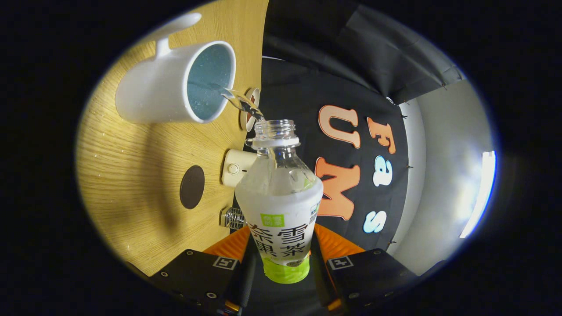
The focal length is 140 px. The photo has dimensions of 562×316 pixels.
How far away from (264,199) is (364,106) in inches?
44.24

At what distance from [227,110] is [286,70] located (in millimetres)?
711

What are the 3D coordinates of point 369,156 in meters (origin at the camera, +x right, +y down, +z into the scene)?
(0.551, -0.053, 0.816)

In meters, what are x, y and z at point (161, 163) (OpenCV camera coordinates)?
(-0.160, 0.001, 0.135)

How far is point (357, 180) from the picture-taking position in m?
0.767

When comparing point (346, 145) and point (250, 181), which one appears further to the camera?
point (346, 145)

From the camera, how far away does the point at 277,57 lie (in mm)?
705

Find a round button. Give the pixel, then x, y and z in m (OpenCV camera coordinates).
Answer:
[235, 167], at (-0.138, 0.014, 0.385)

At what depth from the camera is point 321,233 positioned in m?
0.111

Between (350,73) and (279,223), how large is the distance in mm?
1186

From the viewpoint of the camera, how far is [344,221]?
28.42 inches

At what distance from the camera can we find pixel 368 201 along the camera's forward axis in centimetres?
77.9

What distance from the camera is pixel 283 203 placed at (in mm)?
71

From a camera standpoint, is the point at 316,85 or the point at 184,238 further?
the point at 316,85

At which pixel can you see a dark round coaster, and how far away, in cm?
[192, 187], 23.0 cm

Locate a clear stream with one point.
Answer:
(240, 102)

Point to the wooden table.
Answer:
(131, 184)

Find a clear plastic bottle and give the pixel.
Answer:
(279, 193)

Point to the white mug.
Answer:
[171,85]

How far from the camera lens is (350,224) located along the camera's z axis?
73.1cm

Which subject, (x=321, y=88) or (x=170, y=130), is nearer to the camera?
(x=170, y=130)

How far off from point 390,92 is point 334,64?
65.7 cm

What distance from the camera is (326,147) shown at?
0.744 meters
